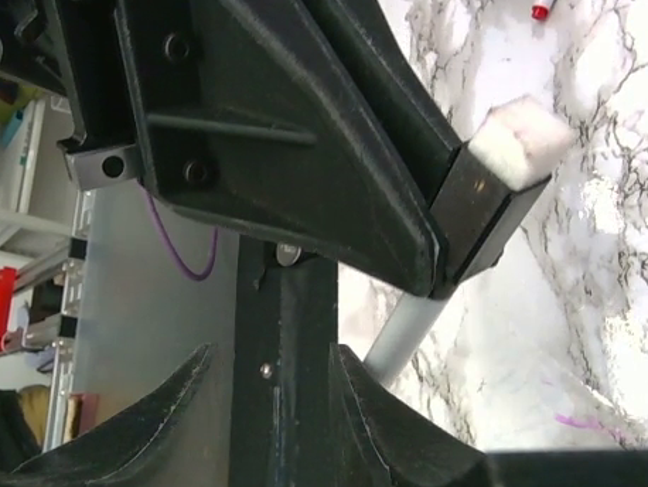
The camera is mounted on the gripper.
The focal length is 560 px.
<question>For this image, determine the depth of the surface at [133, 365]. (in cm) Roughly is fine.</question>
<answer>About 61 cm</answer>
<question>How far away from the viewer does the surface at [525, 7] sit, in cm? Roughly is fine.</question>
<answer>About 35 cm</answer>
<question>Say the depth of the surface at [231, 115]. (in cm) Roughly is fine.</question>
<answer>About 13 cm</answer>
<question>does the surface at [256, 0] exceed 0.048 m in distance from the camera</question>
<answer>Yes</answer>
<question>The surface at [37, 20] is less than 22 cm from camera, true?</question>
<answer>Yes</answer>
